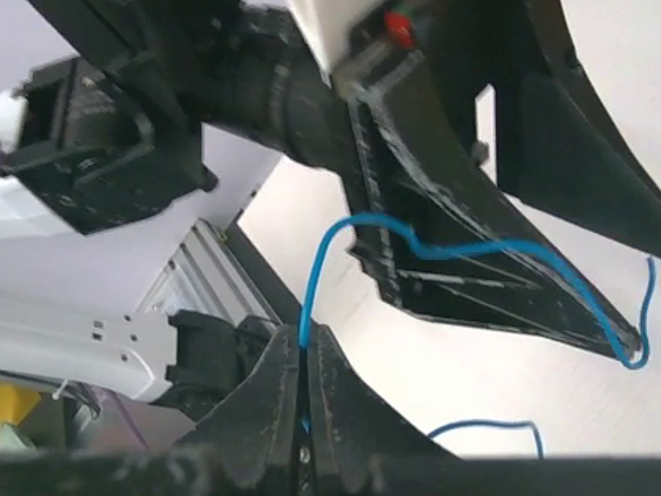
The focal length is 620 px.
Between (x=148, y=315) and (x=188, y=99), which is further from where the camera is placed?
(x=148, y=315)

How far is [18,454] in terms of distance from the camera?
33 mm

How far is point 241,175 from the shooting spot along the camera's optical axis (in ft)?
2.785

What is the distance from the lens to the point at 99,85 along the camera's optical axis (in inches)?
10.11

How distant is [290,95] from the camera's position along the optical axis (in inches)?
8.99

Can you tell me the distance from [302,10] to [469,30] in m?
0.061

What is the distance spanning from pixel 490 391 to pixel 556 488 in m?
0.463

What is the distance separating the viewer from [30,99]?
28.3 centimetres

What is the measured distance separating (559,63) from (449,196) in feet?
0.227

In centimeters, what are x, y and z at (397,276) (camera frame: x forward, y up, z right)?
(22.2, -1.0, 2.4)

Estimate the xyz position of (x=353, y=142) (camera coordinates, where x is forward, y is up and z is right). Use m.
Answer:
(0.192, 0.033, 0.007)

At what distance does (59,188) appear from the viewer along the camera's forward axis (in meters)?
0.280

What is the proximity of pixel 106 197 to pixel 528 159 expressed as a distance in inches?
7.38

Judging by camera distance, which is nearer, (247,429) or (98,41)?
(247,429)

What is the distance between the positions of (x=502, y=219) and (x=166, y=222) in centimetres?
70.1

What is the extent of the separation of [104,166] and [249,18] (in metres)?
0.092

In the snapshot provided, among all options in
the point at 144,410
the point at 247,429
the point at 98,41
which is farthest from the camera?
the point at 144,410

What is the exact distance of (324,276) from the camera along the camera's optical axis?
25.32 inches

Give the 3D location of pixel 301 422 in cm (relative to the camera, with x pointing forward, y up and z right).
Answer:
(8.8, -2.5, -0.4)

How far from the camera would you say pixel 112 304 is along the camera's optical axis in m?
0.852

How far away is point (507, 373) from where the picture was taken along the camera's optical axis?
0.467 m

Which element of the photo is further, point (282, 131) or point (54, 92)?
point (54, 92)

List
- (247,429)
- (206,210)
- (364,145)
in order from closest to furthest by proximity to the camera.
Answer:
1. (247,429)
2. (364,145)
3. (206,210)
